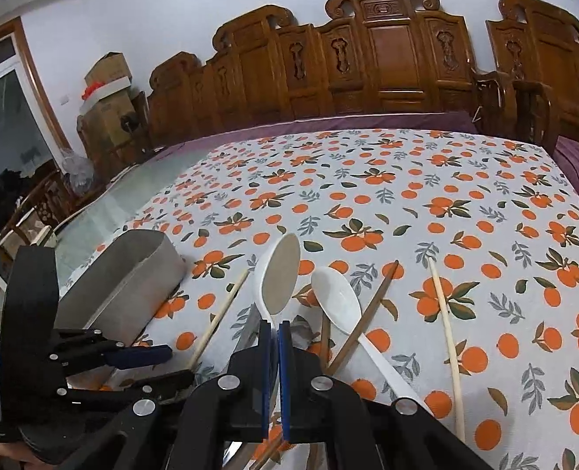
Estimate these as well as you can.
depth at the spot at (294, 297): 238 mm
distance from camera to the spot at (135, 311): 242 mm
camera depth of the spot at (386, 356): 170 mm
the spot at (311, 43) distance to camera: 1057 mm
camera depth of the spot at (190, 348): 217 mm
